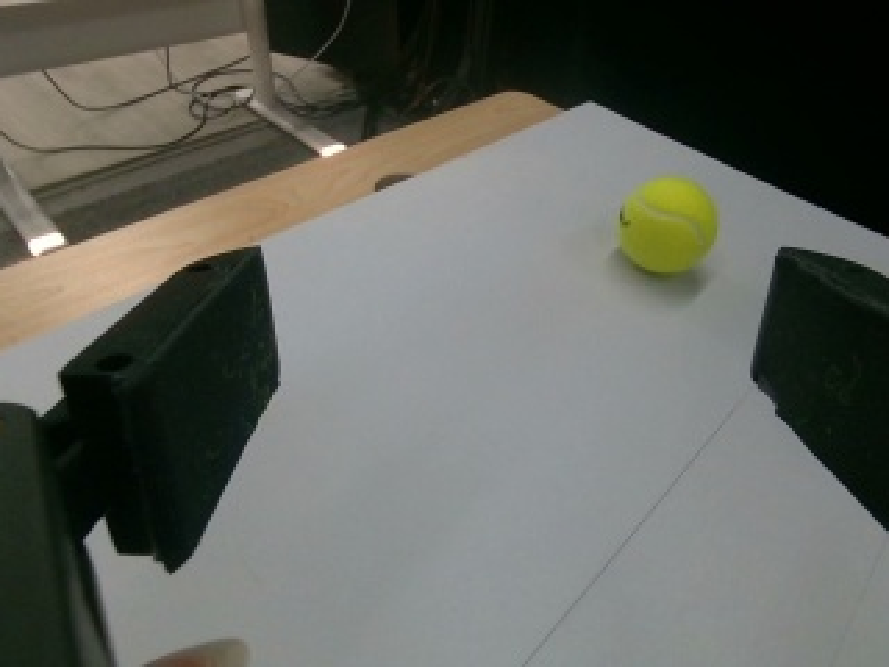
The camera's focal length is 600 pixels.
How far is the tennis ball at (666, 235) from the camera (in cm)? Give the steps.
True size ≈ 6.4 cm
Endpoints: (666, 176), (666, 273)
Size in the image = 273 − 176 = 97 px
Depth = focal length × true size ÷ size in the image = 600 × 6.4 ÷ 97 = 39.6 cm
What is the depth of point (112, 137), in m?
1.776
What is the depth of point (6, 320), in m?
0.364
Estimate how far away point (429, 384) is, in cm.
33.1
